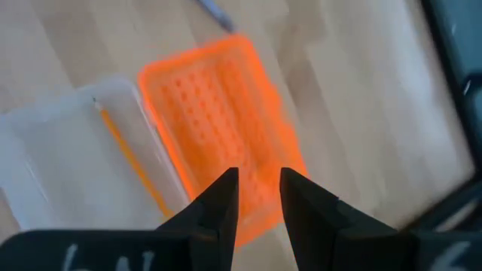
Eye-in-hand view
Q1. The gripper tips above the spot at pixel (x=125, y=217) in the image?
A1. yep

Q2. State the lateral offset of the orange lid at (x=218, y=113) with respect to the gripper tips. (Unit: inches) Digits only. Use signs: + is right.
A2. -1.5

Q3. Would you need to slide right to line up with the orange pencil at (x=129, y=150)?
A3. nope

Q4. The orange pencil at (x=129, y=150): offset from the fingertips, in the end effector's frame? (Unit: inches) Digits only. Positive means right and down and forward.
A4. (-5.3, 2.2, 5.8)

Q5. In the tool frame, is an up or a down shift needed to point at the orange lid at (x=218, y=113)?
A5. down

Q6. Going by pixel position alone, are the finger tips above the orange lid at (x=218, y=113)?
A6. nope

